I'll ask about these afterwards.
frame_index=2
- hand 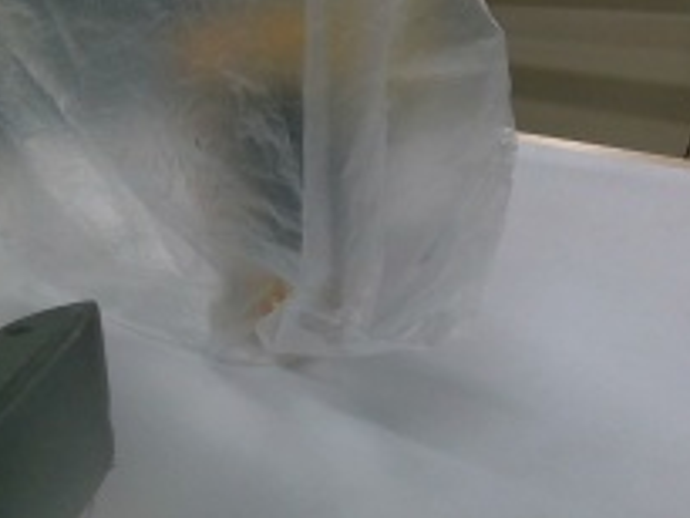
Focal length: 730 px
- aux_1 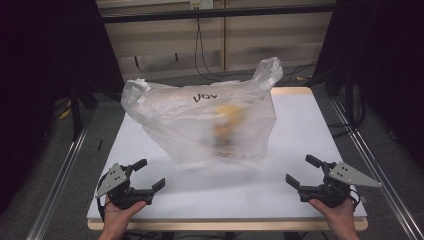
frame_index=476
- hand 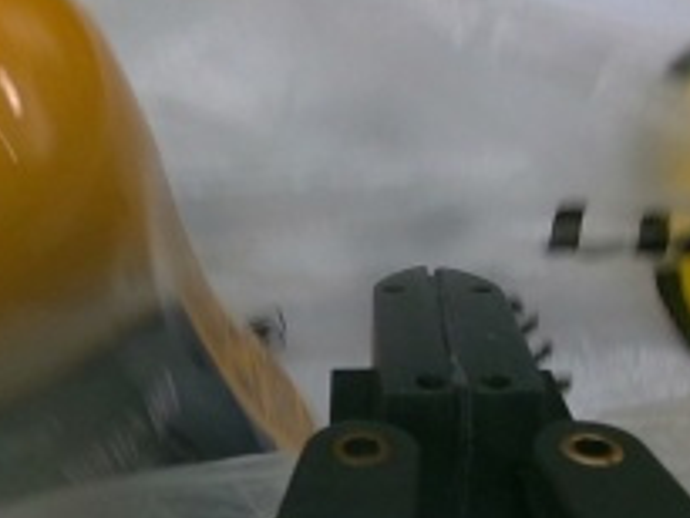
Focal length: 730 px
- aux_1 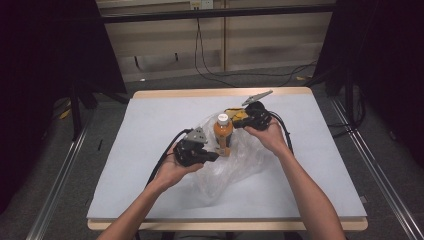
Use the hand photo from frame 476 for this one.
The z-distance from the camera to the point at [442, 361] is 86 millimeters.
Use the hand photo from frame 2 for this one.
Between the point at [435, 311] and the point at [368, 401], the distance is 52 millimeters.
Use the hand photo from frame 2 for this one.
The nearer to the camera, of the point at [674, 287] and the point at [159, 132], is the point at [159, 132].
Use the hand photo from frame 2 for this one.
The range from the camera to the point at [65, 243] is 360 millimeters.
